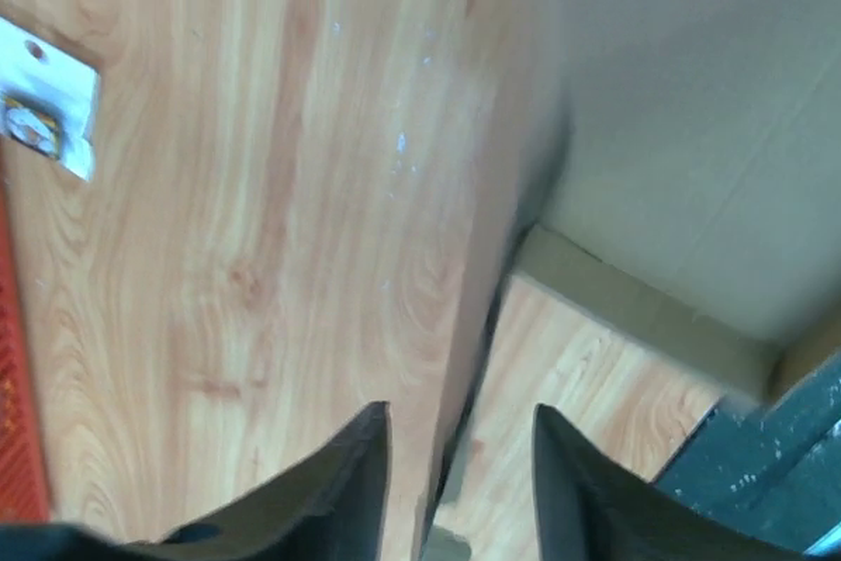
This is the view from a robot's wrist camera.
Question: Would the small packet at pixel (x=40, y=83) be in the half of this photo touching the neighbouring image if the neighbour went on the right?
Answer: No

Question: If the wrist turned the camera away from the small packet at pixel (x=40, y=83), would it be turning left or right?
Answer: Right

